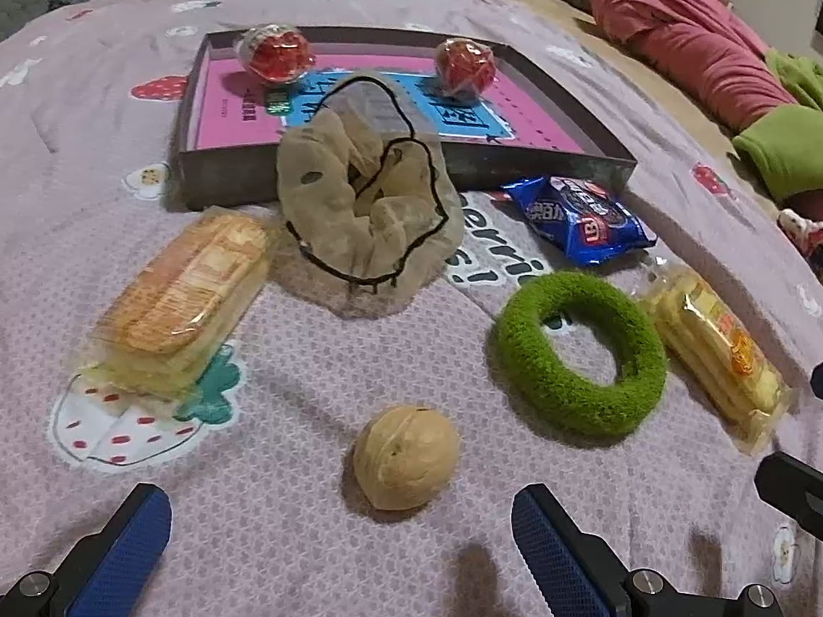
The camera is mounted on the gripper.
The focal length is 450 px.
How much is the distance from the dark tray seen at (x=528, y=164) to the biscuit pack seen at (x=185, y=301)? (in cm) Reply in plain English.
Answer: Around 21.4 centimetres, point to point.
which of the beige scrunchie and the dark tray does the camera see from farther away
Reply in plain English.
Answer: The dark tray is deeper.
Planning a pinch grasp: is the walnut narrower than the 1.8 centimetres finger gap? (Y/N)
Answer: N.
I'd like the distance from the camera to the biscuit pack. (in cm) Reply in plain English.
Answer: 14.8 centimetres.
